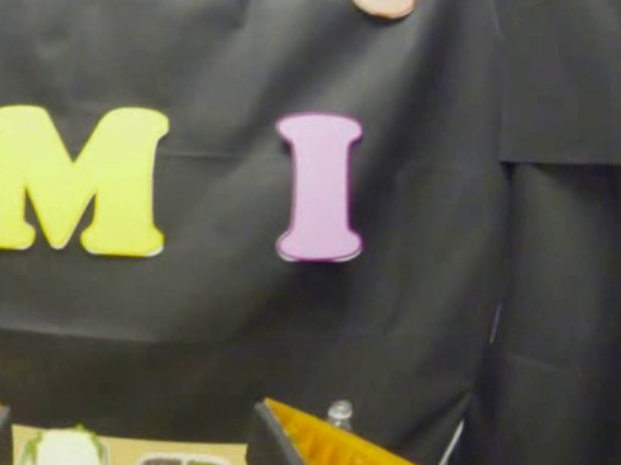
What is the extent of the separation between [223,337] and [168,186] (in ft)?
1.101

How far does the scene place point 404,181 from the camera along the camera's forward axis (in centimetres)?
95.4

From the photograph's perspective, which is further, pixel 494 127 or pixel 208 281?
pixel 494 127

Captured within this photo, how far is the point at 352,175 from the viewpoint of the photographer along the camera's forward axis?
919mm

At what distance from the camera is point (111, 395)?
0.821m

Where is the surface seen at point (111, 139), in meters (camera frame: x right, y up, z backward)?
(-0.355, 0.196, -0.807)

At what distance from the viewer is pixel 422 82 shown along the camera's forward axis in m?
0.952

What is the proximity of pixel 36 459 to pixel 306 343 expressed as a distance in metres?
0.545

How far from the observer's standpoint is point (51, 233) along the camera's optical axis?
0.772 metres

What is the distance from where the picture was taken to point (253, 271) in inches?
34.70

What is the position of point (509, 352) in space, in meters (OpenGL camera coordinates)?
(0.451, -0.276, -0.952)

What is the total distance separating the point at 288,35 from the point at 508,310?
2.547ft

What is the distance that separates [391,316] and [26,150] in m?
0.800

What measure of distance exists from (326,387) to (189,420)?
28.6cm

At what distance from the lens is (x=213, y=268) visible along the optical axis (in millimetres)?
861

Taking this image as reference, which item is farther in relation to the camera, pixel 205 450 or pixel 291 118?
pixel 291 118

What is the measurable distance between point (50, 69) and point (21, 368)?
0.665 m

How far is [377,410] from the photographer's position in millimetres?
986

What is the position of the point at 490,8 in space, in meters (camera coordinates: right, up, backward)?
(0.495, 0.582, -1.005)

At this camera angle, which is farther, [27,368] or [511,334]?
[511,334]

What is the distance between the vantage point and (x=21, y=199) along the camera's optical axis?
0.747 metres
